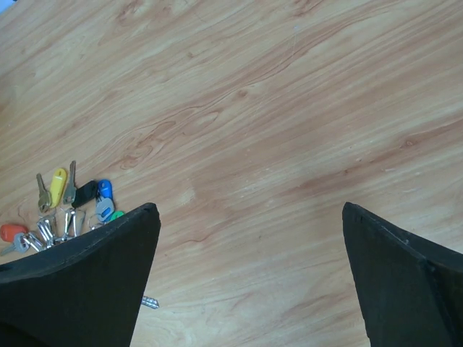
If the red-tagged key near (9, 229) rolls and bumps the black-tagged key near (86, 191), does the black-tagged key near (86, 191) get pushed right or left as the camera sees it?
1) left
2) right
2) right

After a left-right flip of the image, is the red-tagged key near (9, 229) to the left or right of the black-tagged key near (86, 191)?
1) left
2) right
2) right

